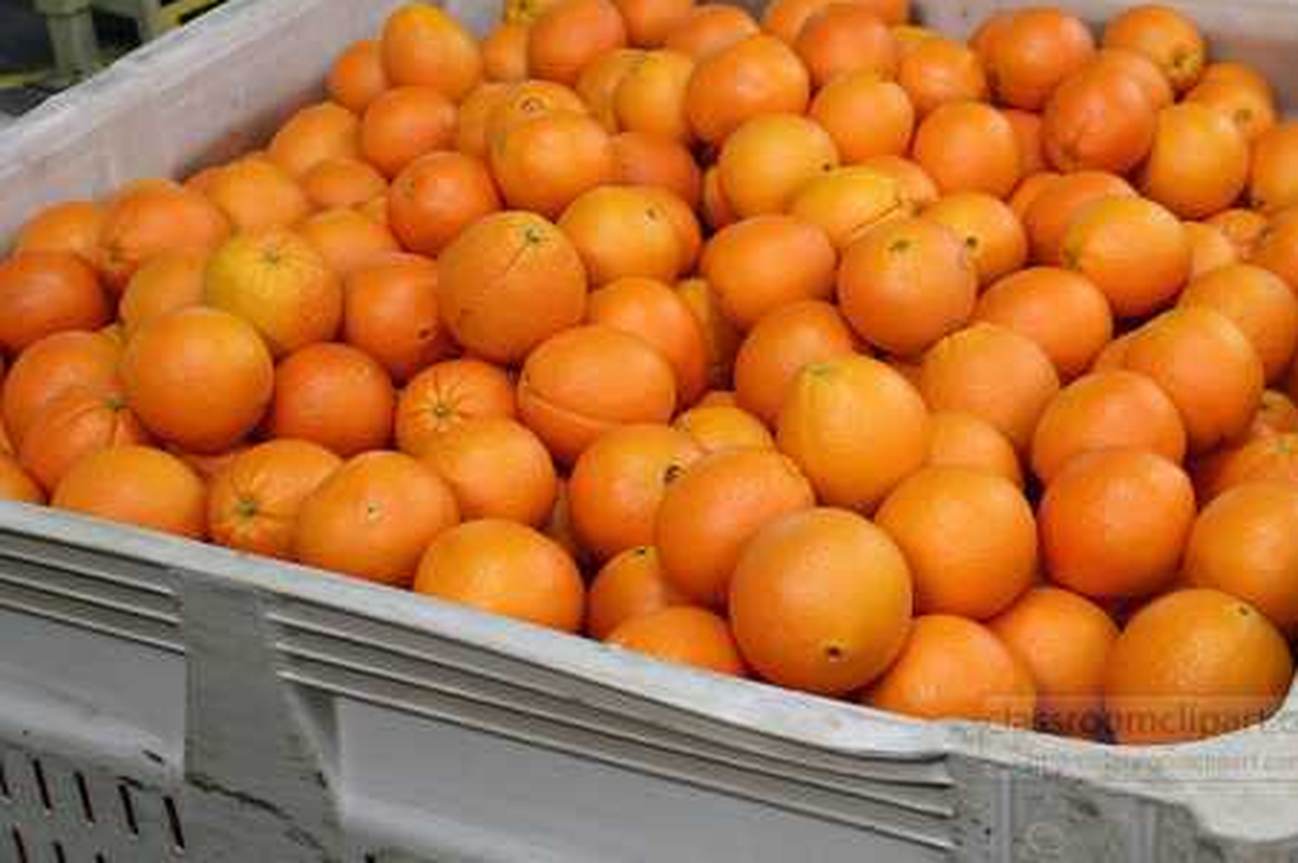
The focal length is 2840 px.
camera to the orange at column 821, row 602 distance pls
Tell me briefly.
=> 122 centimeters or so.
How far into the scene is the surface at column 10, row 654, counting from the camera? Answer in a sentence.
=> Its depth is about 132 centimeters.
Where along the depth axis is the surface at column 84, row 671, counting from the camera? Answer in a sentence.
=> Its depth is about 129 centimeters.
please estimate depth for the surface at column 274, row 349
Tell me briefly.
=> Roughly 151 centimeters from the viewpoint.
